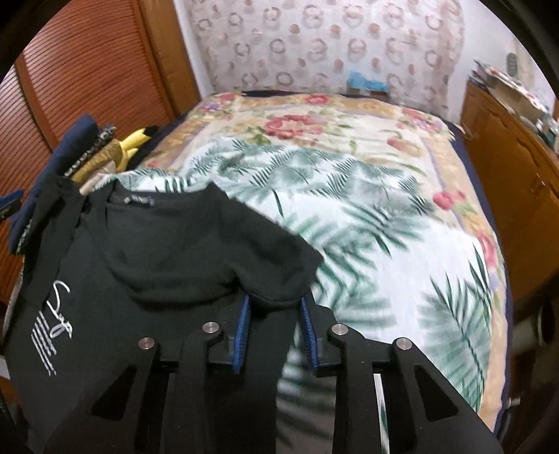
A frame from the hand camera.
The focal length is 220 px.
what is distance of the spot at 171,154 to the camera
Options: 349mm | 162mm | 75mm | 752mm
752mm
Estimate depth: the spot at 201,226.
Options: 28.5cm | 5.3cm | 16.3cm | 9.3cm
16.3cm
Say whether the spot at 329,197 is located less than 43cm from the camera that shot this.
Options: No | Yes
Yes
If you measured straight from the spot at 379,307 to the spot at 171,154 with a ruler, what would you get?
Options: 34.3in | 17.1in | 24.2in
34.3in
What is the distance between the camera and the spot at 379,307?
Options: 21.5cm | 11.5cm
11.5cm
